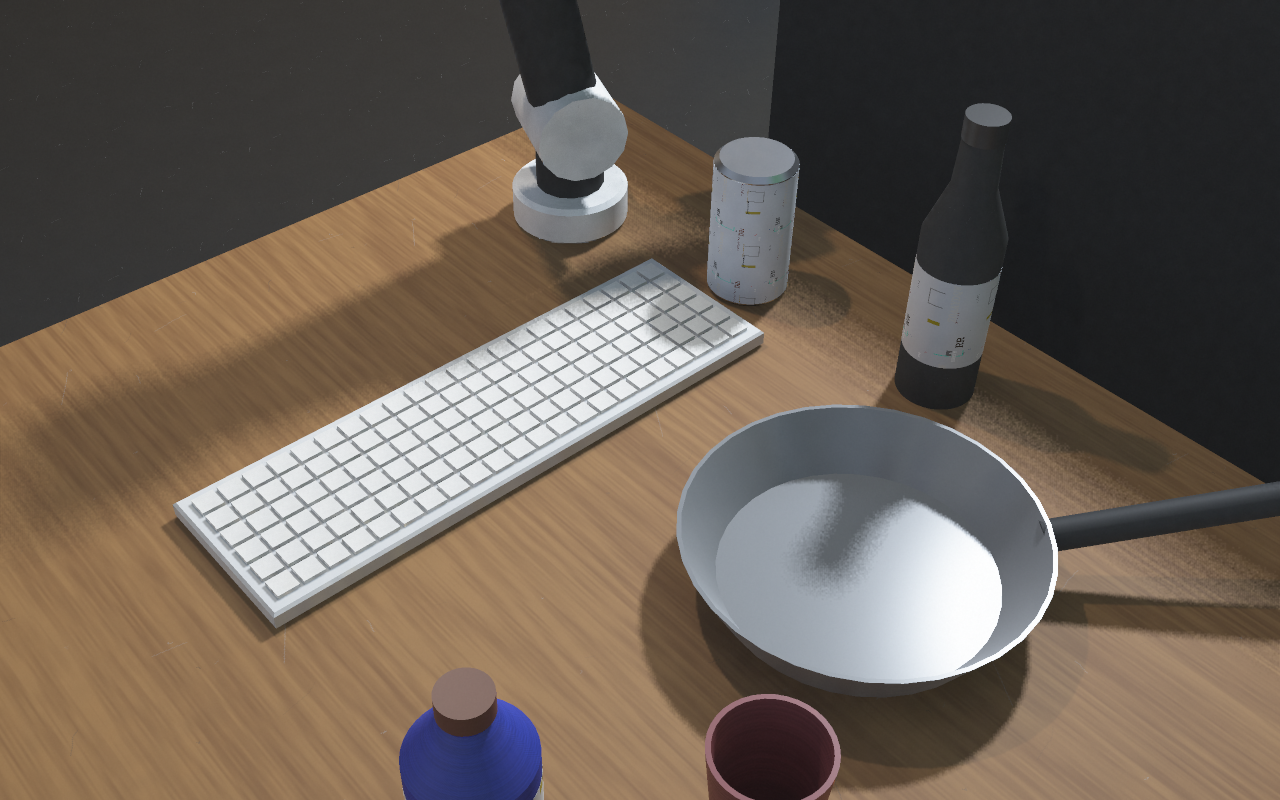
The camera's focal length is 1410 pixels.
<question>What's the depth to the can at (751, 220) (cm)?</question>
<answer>About 108.1 centimeters</answer>
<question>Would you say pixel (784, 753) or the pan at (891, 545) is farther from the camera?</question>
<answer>The pan at (891, 545)</answer>
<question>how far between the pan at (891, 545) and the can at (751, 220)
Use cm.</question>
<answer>About 28.5 centimeters</answer>
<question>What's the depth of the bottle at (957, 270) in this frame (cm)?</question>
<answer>About 96.7 centimeters</answer>
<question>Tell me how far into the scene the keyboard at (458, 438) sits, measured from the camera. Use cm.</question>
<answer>About 99.3 centimeters</answer>
